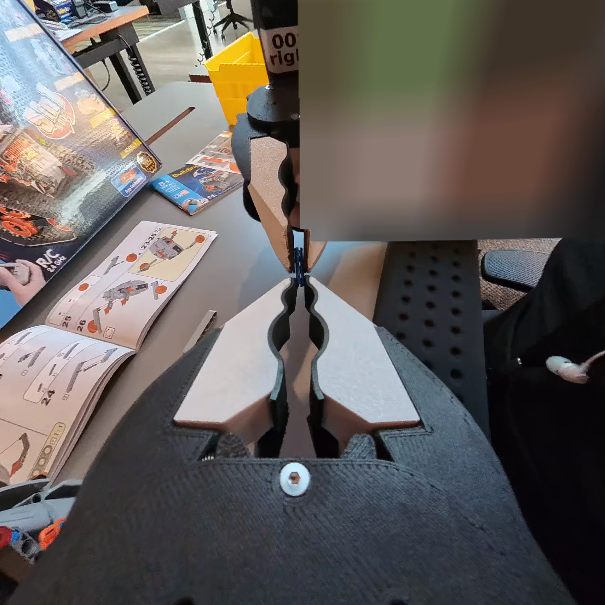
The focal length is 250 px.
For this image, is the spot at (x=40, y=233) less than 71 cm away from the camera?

yep

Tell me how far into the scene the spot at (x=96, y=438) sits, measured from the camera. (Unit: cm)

about 21.9 cm

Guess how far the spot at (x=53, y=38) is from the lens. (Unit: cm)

about 30.9 cm

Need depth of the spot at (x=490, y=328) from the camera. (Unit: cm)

about 27.5 cm

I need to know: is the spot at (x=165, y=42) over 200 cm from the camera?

yep

